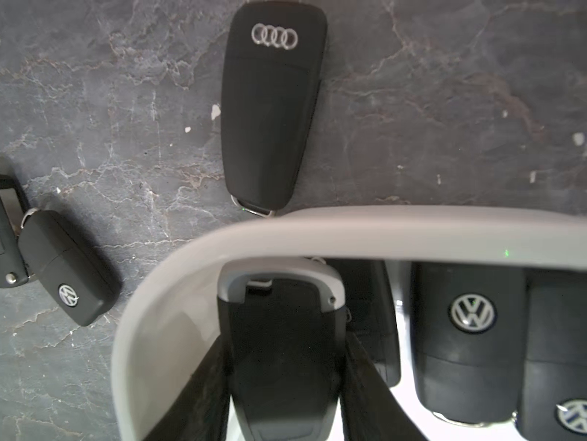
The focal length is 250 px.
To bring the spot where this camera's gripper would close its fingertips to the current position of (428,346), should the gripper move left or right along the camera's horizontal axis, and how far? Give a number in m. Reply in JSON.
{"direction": "right", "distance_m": 0.050}

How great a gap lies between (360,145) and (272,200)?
0.131ft

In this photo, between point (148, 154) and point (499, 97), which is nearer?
point (499, 97)

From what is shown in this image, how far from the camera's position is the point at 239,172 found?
0.306 feet

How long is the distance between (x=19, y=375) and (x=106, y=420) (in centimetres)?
8.5

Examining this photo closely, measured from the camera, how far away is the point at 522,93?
0.083 meters

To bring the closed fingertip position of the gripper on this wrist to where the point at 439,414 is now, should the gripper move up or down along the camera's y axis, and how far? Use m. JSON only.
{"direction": "down", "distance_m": 0.020}

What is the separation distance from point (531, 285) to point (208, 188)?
12.2cm

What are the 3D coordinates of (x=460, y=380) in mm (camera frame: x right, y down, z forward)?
(57, 51, 89)

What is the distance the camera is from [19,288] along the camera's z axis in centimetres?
16.5

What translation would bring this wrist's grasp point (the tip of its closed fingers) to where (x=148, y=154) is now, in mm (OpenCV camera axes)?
(-69, -77, 21)

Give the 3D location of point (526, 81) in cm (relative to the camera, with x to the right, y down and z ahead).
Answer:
(7.7, -4.3, 8.2)

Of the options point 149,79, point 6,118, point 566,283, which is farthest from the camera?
point 6,118

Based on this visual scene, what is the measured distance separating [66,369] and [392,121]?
10.06 inches

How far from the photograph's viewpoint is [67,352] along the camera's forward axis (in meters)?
0.170

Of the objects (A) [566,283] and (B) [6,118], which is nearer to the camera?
(A) [566,283]

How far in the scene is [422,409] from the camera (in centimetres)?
11.4

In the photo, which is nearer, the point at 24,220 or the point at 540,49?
the point at 540,49

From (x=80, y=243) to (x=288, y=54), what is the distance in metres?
0.145

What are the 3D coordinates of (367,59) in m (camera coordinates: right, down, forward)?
(0.027, -0.055, 0.089)

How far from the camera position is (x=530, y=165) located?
8.7 cm

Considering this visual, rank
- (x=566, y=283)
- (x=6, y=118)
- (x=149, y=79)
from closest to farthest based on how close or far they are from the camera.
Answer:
(x=566, y=283) → (x=149, y=79) → (x=6, y=118)

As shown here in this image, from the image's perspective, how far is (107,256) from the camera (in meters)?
0.140

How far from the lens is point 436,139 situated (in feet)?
0.299

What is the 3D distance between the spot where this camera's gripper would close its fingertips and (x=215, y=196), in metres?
0.069

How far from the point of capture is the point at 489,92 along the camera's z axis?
0.085m

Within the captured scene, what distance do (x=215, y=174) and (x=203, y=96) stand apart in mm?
32
